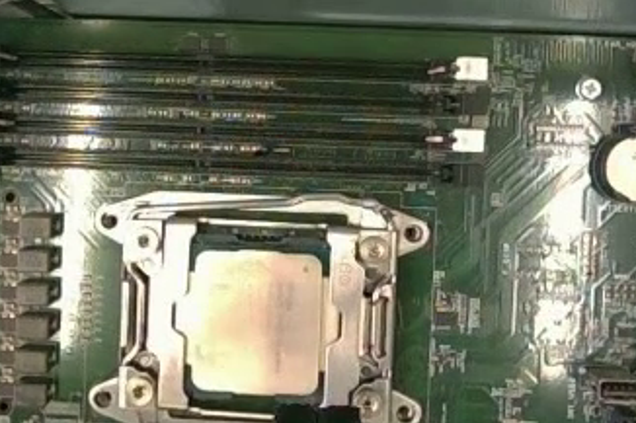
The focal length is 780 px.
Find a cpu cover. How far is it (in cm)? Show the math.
Pixel: (383, 322)
Edges: (121, 310), (394, 322)
Apparent size = √((394 − 121)² + (322 − 310)²) = 273 px
True size ≈ 8.2 cm
Distance from the camera = focal length × true size / apparent size = 780 × 8.2 / 273 = 23.4 cm
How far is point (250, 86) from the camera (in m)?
0.24
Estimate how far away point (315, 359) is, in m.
0.23
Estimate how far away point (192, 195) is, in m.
0.24
